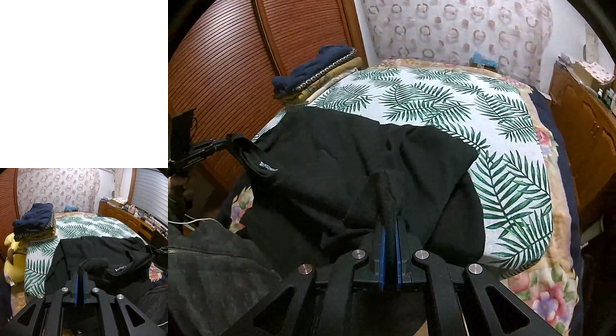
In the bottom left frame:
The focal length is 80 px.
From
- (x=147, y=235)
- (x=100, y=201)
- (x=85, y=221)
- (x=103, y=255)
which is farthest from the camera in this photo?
(x=100, y=201)

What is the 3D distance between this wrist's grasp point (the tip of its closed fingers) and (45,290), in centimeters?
10.3

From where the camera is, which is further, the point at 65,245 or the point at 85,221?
the point at 85,221

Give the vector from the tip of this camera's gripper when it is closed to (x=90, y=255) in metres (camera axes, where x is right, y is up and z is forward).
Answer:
(0.025, 0.029, 0.109)

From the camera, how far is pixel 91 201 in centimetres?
199.9

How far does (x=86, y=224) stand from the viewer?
465 millimetres

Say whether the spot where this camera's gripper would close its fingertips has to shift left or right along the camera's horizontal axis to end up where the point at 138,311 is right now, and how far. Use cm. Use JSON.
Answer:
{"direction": "right", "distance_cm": 5.0}

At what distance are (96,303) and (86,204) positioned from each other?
241.2 cm

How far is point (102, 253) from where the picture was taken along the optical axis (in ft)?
0.83

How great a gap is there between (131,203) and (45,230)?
2.23 m

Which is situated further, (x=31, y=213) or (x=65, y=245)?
(x=31, y=213)

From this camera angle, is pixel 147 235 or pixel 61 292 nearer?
pixel 61 292

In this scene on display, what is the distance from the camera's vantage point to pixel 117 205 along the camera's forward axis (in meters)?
1.59

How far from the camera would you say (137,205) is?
139.3 cm

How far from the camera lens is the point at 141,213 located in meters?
1.29

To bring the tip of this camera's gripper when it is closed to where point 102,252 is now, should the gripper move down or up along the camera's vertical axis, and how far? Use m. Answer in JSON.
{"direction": "up", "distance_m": 0.039}

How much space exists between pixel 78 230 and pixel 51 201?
6.277 ft

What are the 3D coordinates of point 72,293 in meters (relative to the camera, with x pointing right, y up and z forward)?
(-0.011, -0.040, 0.069)

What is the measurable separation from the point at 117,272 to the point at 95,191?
7.954ft

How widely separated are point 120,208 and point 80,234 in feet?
5.97

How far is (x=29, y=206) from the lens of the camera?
145.5cm

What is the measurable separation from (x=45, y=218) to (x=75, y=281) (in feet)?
1.02

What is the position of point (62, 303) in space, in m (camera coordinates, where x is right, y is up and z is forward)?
(-0.019, -0.046, 0.060)

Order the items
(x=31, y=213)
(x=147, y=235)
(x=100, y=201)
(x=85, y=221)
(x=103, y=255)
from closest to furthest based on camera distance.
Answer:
(x=103, y=255) < (x=31, y=213) < (x=85, y=221) < (x=147, y=235) < (x=100, y=201)

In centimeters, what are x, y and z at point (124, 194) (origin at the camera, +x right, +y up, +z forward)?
(112.6, 162.4, 157.4)

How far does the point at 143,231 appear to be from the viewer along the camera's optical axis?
3.591 feet

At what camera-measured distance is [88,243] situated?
0.888 feet
